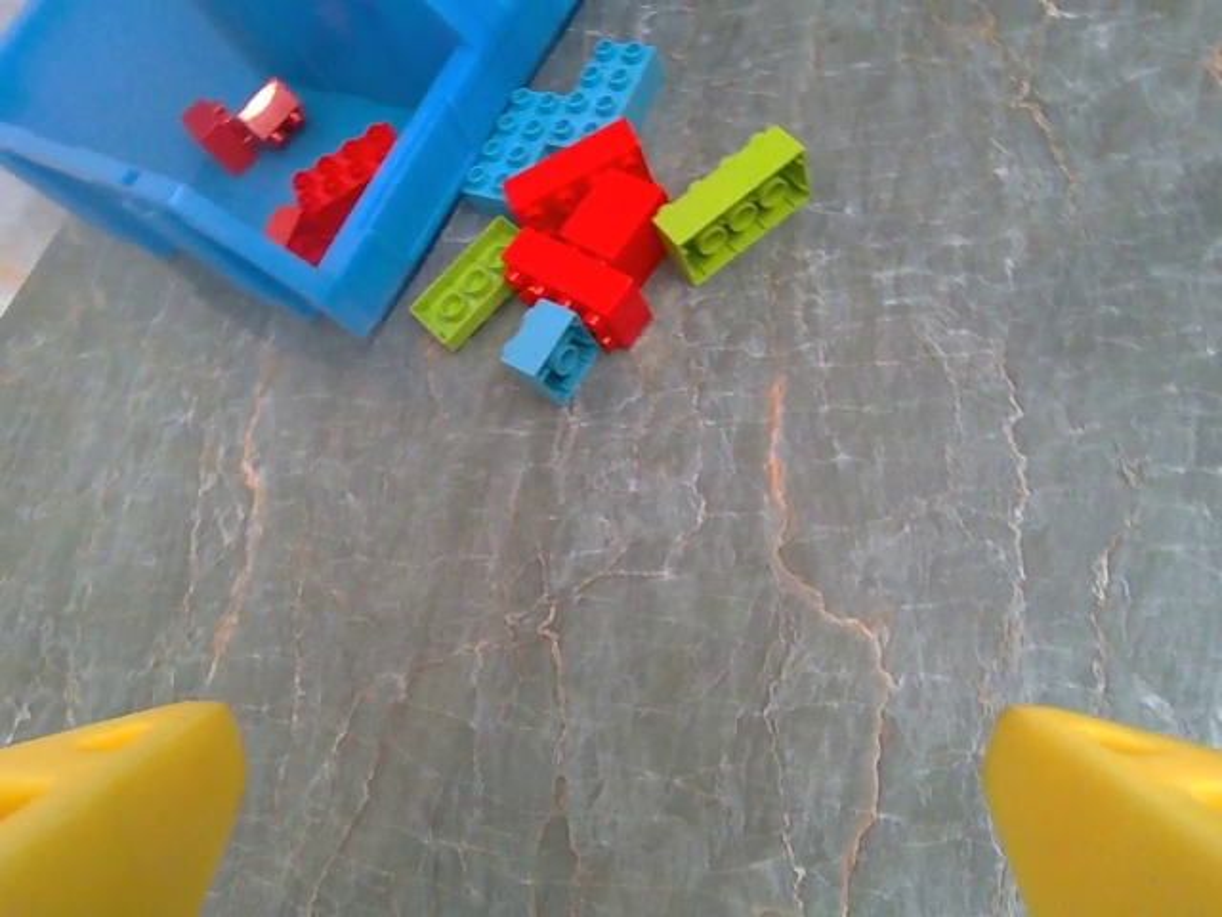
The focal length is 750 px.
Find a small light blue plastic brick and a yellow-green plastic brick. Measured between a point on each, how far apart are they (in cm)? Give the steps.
Small light blue plastic brick: pixel (554, 352), depth ≈ 31.2 cm
Yellow-green plastic brick: pixel (728, 211), depth ≈ 30.8 cm
Difference across the image ≈ 9.2 cm
Depth difference = 31.2 - 30.8 = 0.4 cm
Distance = √(difference across the image² + depth difference²) = √(9.2² + 0.4²) = 9.2 cm
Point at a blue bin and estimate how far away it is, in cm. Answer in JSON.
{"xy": [100, 75], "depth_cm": 41.5}
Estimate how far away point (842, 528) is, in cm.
27.3
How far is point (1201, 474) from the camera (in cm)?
24.2
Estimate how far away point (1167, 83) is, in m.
0.290
